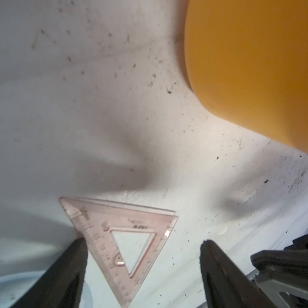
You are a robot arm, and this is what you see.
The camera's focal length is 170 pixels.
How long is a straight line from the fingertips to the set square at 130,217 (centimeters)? ~2.0 cm.
